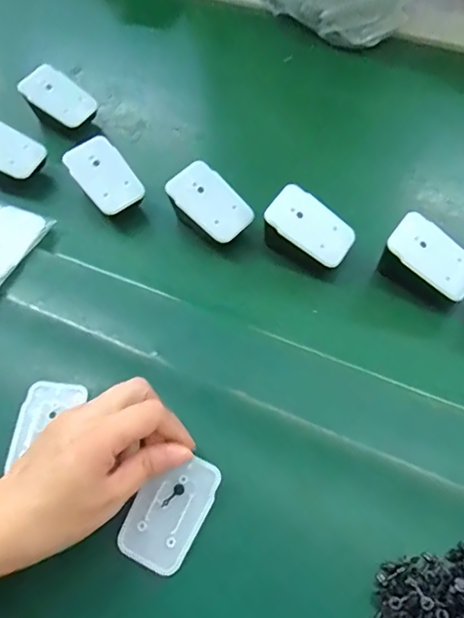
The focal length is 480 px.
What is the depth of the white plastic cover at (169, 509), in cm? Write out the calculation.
Endpoints: (198, 456), (141, 564)
Actual size ≈ 7.7 cm
Size in pixels = sqrt((198 - 141)^2 + (564 - 456)^2) = 122 px
Distance from the camera = focal length * actual size / size in pixels = 480 * 7.7 / 122 = 30.3 cm
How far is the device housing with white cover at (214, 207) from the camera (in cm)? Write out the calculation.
Endpoints: (179, 172), (239, 233)
Actual size ≈ 7.1 cm
Size in pixels = sqrt((239 - 179)^2 + (233 - 172)^2) = 86 px
Distance from the camera = focal length * actual size / size in pixels = 480 * 7.1 / 86 = 39.6 cm
